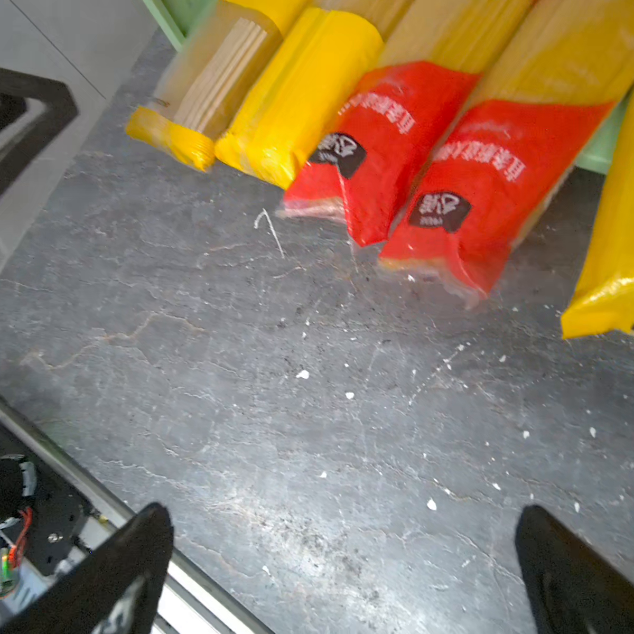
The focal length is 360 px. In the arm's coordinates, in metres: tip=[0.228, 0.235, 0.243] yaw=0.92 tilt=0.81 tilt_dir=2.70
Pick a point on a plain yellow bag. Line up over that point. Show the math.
Plain yellow bag: at (331, 49)
Where the gripper would land: (406, 468)
Offset right in the image ≈ -0.032 m
Offset up in the image ≈ 0.265 m
Image right, in the arm's axes = (cos(yaw), sin(yaw)) = (cos(0.92), sin(0.92)) = (0.606, 0.796)
Image up, in the arm's axes = (-sin(yaw), cos(yaw)) = (-0.796, 0.606)
Move = offset right × image right + offset up × image up = -0.032 × (0.606, 0.796) + 0.265 × (-0.796, 0.606) = (-0.230, 0.135) m
Goal = tip + move = (0.228, 0.235) + (-0.230, 0.135) = (-0.002, 0.370) m
Length of the move = √((-0.230)² + 0.135²) = 0.267 m
Lined up already (within 0.02 m)? 0.267 ≥ 0.02, so no
